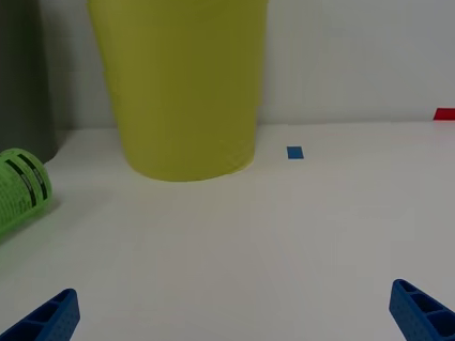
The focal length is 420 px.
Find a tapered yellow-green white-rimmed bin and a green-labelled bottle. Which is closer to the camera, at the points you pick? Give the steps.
Tapered yellow-green white-rimmed bin: at (182, 51), depth ≈ 39.0 cm
Green-labelled bottle: at (9, 189), depth ≈ 35.3 cm
Depths: 35.3 < 39.0
Answer: green-labelled bottle
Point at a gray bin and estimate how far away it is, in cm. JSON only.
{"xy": [14, 90], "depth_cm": 45.2}
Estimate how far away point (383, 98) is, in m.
0.609
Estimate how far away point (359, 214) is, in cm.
39.3
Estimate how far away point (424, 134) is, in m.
0.573
